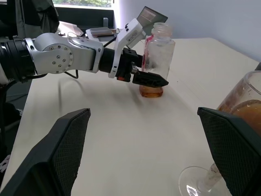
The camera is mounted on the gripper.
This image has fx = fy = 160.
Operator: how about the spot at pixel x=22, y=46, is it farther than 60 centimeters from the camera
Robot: no
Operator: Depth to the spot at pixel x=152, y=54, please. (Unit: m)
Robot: 0.313 meters
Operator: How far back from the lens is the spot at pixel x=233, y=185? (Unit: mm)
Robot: 71 millimeters
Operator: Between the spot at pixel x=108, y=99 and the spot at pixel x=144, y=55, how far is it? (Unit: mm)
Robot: 133 millimeters
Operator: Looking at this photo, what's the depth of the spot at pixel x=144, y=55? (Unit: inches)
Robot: 12.9 inches
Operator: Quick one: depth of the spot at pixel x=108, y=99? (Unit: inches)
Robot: 15.1 inches
